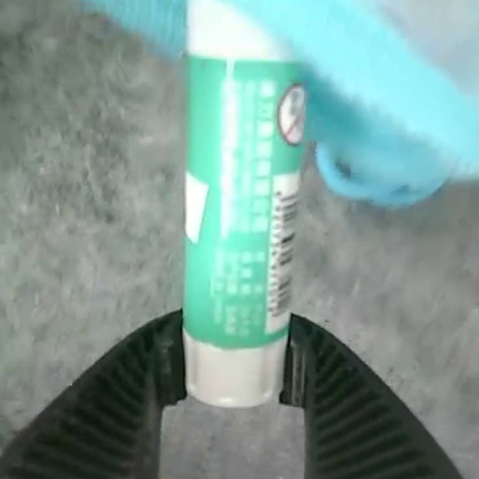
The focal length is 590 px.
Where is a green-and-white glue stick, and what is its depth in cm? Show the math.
Location: (237, 240)
Edges: (184, 198), (297, 199)
Apparent size = √((297 - 184)² + (199 - 198)²) = 113 px
Actual size ≈ 2.0 cm
Depth = focal length · actual size / apparent size = 590 · 2.0 / 113 = 10.4 cm
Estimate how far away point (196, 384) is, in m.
0.116
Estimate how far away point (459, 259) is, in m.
0.208
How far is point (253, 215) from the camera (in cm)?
9.9
